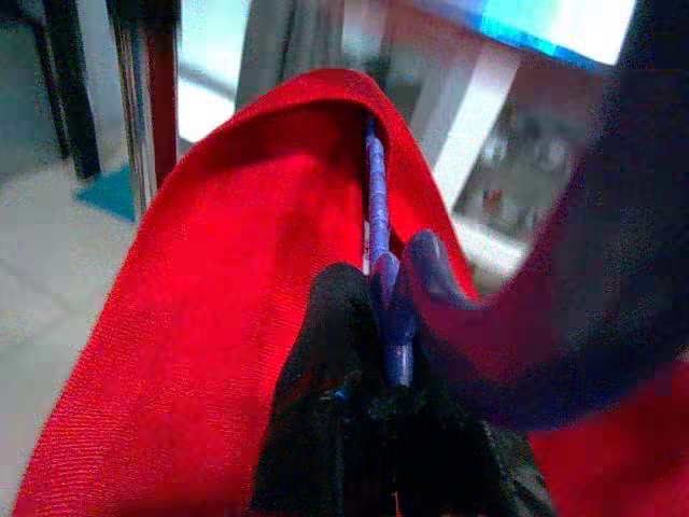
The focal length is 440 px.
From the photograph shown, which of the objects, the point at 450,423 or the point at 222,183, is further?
the point at 222,183

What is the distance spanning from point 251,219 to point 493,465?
0.300 ft

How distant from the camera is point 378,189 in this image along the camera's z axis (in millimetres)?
114

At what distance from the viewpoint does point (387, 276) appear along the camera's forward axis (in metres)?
0.08

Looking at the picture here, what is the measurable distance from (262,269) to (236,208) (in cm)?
2.1

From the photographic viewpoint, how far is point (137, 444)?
0.09 metres

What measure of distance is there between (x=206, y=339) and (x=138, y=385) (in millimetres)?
17

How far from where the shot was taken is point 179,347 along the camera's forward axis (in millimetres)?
102

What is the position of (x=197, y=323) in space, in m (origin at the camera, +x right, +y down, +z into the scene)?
(-0.035, 0.017, 0.106)

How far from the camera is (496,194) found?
0.86 meters

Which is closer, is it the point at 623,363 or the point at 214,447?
the point at 623,363

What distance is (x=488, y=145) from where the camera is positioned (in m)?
0.77

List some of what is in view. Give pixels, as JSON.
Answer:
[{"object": "blue hanger", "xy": [376, 232]}]

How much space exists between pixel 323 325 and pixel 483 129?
732 mm

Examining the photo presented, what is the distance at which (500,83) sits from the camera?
26.70 inches

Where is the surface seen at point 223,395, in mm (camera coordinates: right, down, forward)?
(-26, 32, 97)

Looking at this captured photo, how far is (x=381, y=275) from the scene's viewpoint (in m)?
0.09

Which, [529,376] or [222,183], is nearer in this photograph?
[529,376]
